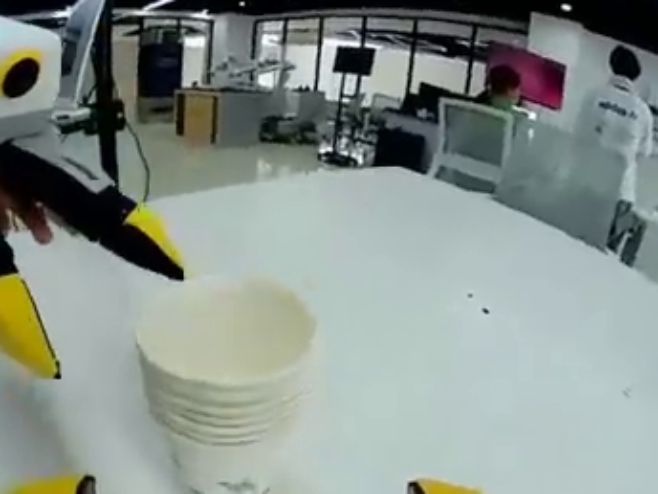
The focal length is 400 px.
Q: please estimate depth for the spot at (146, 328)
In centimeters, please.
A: 14.0 centimeters
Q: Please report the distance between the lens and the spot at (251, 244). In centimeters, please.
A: 50.8 centimeters
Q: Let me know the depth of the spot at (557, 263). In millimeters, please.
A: 661 millimeters
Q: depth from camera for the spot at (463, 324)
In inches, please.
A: 16.1 inches
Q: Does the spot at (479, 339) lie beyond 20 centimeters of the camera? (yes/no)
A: yes
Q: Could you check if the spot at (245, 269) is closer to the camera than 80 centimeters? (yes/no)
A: yes
